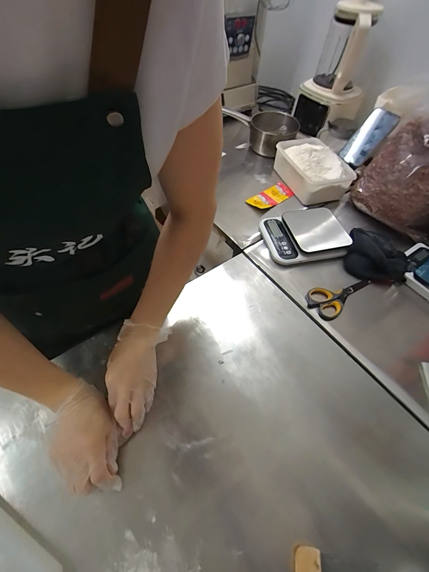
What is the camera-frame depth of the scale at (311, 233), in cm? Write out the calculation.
Edges: (264, 242), (345, 230)
Real size parallel to the image plane ≈ 20.6 cm
Size in pixels = √((345 − 264)² + (242 − 230)²) = 82 px
Focal length ≈ 260 px
Distance from the camera = focal length × real size / size in pixels = 260 × 20.6 / 82 = 65.3 cm
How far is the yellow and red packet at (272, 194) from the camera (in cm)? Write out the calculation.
Edges: (251, 206), (288, 187)
Real size parallel to the image plane ≈ 12.0 cm
Size in pixels = √((288 − 251)² + (206 − 187)²) = 42 px
Distance from the camera = focal length × real size / size in pixels = 260 × 12.0 / 42 = 74.3 cm
